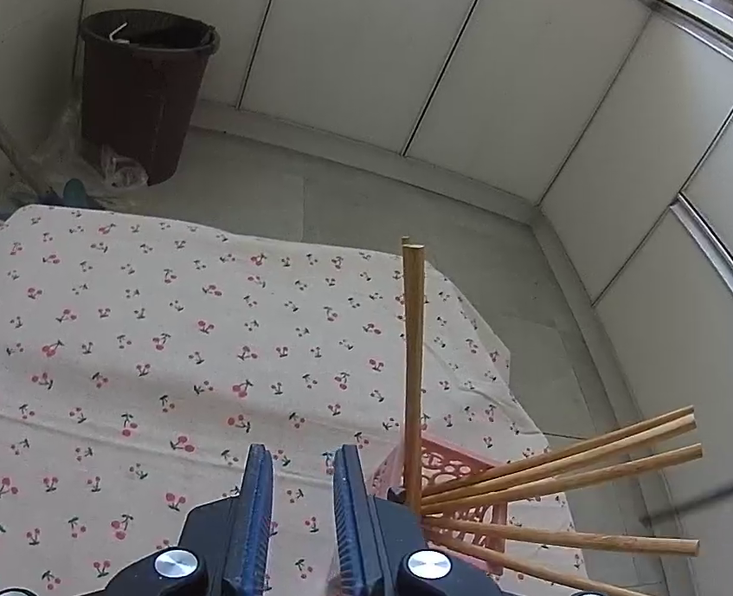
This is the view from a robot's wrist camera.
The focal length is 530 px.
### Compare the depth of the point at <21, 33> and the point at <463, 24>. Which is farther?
The point at <463, 24>.

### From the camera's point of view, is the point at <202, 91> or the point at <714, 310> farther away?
The point at <202, 91>.

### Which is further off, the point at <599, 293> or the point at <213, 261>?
The point at <599, 293>.

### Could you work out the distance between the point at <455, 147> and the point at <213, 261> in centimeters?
Approximately 92 cm.

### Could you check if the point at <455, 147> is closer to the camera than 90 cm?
No.

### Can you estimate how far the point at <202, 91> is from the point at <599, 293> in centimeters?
Approximately 97 cm.

